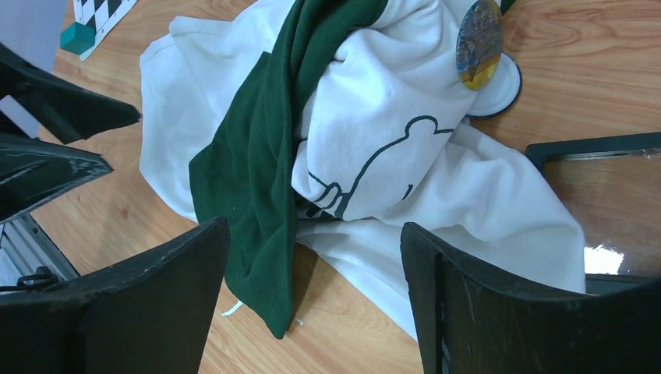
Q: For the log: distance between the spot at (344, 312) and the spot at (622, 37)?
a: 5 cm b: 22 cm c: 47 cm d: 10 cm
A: b
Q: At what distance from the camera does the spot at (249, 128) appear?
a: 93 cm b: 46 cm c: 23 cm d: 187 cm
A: c
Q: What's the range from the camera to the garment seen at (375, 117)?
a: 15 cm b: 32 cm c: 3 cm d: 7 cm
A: a
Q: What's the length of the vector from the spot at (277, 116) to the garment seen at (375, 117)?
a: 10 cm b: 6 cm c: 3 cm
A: b
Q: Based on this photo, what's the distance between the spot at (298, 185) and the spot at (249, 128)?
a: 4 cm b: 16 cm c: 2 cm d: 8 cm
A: d
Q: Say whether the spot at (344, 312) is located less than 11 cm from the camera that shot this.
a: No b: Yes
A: a
